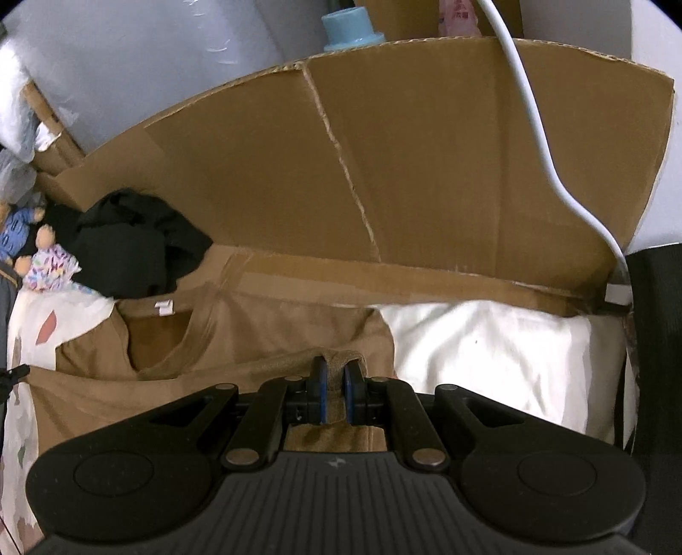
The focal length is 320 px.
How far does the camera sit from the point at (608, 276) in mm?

Around 205mm.

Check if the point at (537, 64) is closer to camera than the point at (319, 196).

Yes.

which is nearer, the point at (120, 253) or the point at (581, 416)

The point at (581, 416).

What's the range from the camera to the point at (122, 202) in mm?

Around 385mm.

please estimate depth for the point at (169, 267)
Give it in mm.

Around 429mm.

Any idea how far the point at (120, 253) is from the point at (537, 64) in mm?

Around 509mm.

